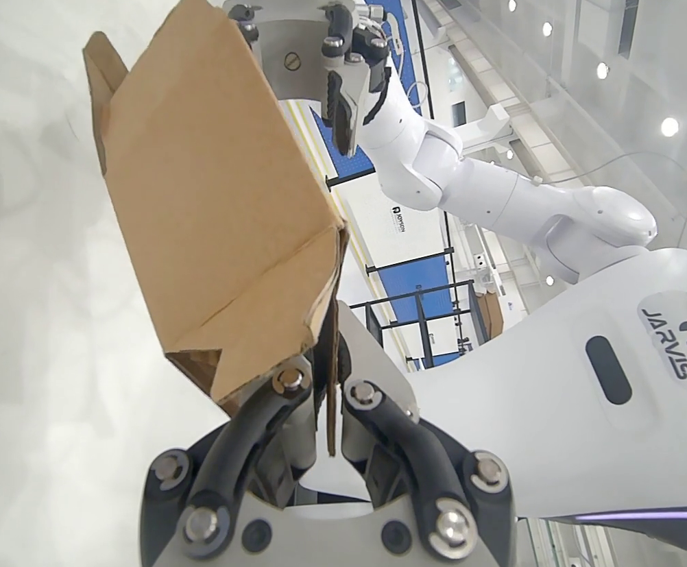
Which is closer: the surface at 556,26, the surface at 27,389?
the surface at 27,389
how much farther is the surface at 627,117 compared to the surface at 147,364
Use inches.
approximately 139.6 inches
The surface at 556,26 is how far from the surface at 27,389 (inches)?
approximately 248.9 inches
What is the direct line distance between the surface at 523,397 and the surface at 627,117 (inches)?
approximately 200.1 inches
How far is the surface at 636,428 away from the surface at 453,184 (inches)?
approximately 14.5 inches
